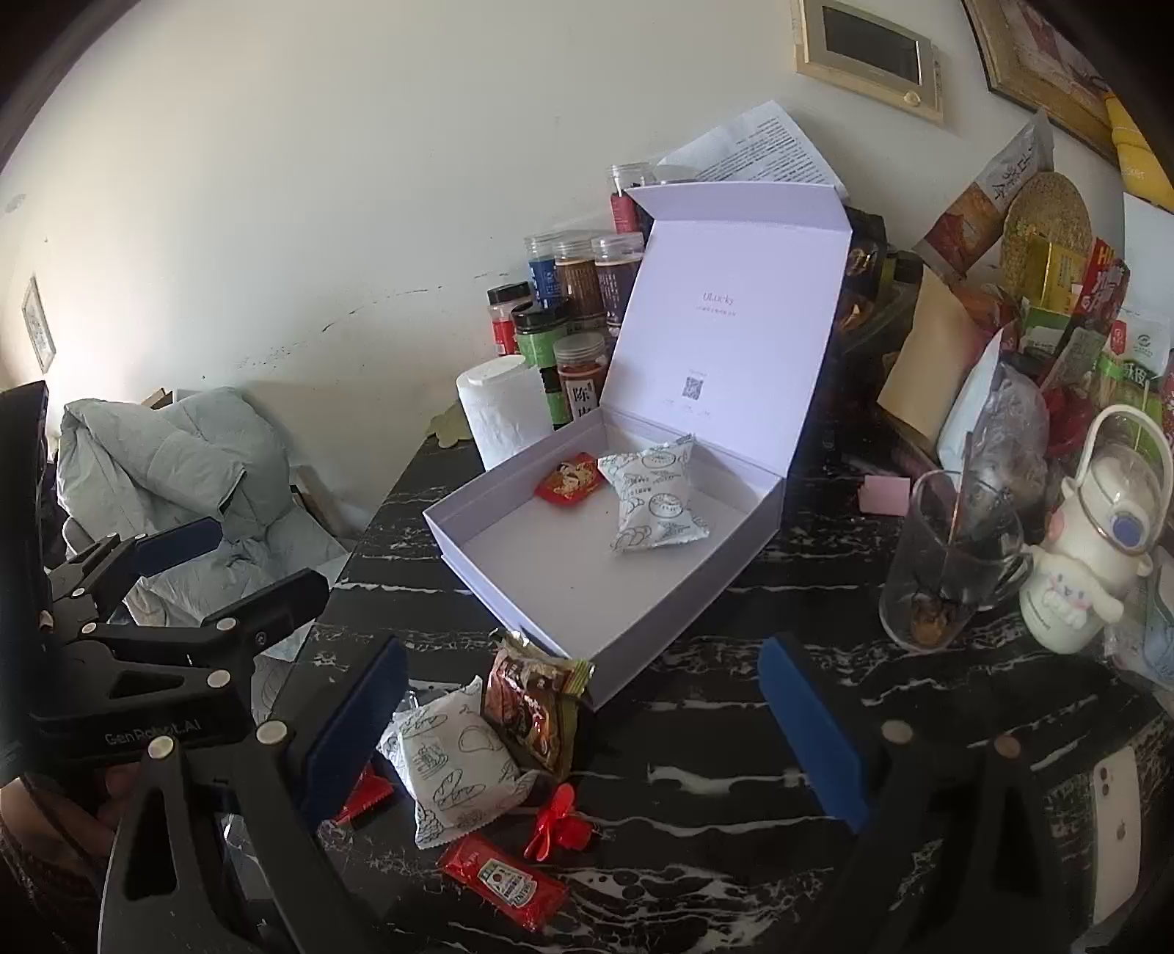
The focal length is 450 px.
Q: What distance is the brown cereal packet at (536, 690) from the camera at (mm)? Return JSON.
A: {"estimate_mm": 243}
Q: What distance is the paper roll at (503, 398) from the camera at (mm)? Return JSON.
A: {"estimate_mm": 426}
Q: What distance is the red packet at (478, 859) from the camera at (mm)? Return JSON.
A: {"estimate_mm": 205}
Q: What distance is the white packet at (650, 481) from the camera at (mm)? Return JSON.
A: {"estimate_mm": 372}
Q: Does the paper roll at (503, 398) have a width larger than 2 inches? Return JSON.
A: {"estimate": true}
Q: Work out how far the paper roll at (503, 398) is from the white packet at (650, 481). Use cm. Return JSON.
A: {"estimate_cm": 16.6}
